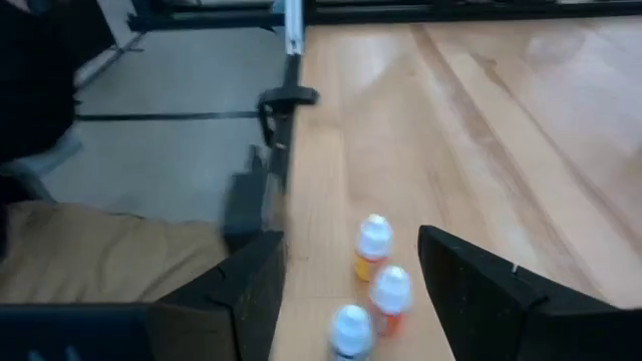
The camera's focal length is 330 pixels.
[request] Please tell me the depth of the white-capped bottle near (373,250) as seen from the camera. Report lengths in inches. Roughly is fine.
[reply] Looks like 7 inches.
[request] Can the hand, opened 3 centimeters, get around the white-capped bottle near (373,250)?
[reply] yes
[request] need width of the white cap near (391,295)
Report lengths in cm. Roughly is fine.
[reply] Maybe 2 centimeters.
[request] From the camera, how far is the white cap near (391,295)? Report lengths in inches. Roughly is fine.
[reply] About 6 inches from the camera.
